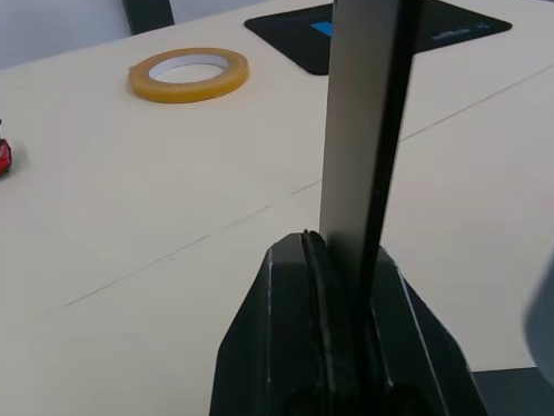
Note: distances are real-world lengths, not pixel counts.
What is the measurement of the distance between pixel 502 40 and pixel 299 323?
0.491 m

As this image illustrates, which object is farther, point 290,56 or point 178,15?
point 178,15

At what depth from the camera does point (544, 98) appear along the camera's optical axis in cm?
34.3

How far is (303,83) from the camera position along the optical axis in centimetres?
40.0

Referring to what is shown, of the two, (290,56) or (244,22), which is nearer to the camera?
(290,56)

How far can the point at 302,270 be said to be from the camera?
0.072 m

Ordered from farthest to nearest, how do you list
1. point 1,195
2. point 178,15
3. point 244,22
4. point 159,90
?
point 178,15 > point 244,22 > point 159,90 > point 1,195

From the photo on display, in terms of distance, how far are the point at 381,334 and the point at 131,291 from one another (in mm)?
180

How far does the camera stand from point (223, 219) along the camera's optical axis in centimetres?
25.5

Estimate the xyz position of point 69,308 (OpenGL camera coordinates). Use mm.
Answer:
(-100, -49, -212)

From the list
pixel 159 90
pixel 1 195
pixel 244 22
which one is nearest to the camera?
pixel 1 195

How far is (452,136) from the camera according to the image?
30.7 centimetres

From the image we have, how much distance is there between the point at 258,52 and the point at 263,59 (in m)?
0.021

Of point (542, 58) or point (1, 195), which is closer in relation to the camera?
point (1, 195)

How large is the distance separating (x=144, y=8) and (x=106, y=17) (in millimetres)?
58

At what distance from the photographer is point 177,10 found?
0.711 meters

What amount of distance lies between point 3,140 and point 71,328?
18.4cm

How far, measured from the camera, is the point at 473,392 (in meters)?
0.058

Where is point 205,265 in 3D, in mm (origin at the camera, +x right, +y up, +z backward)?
(-37, -30, -226)

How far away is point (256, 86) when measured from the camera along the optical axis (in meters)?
0.405

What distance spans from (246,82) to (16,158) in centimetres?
20.2

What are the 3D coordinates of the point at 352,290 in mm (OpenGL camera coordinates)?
(11, -12, -63)

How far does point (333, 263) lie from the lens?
74 millimetres
